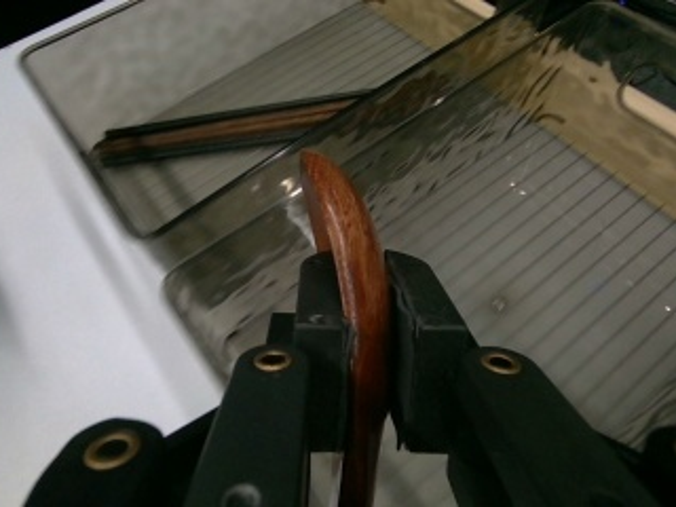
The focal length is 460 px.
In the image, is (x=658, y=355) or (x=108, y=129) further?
(x=108, y=129)

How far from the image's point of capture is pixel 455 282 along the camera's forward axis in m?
0.248

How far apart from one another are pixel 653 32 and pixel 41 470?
1.194ft

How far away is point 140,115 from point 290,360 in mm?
301

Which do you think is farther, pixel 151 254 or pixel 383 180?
pixel 383 180

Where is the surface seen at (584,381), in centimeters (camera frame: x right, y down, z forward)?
(11.5, 6.0, 22.0)

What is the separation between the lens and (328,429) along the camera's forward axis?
76 mm

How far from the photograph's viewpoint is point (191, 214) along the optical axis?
18.5 centimetres

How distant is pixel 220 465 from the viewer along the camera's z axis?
1.95 inches

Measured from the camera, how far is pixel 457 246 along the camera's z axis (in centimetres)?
25.8

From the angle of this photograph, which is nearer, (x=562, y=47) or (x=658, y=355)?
(x=658, y=355)

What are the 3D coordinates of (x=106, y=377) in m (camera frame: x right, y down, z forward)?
(-0.120, 0.064, 0.230)

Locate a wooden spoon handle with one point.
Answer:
(349, 254)

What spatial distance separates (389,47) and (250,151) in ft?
0.445

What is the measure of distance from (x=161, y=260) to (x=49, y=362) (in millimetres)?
106

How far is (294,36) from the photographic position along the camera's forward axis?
35.6 centimetres

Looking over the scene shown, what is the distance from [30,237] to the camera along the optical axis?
0.903ft

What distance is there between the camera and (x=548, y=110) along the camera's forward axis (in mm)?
294
